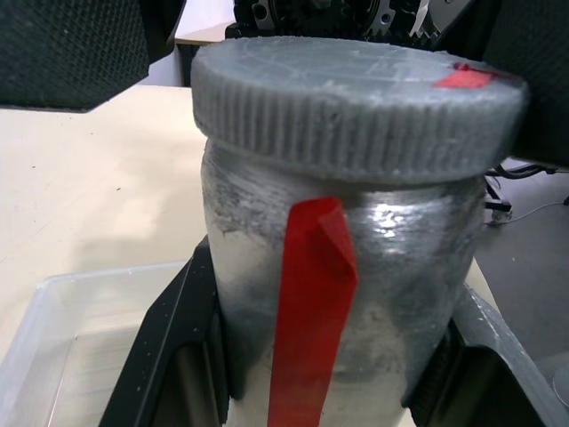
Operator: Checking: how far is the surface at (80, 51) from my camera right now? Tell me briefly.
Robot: Estimated at 0.057 metres.
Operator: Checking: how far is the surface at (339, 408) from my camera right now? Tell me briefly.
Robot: Estimated at 0.063 metres.
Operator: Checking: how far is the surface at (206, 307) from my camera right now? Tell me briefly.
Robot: Estimated at 0.063 metres.
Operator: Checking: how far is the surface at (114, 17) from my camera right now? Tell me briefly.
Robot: Estimated at 0.061 metres.
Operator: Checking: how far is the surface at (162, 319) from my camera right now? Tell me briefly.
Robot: Estimated at 0.062 metres.
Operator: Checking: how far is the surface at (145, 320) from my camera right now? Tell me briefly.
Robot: Estimated at 0.063 metres.
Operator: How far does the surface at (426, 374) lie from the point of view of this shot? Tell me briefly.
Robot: That's 0.065 metres.
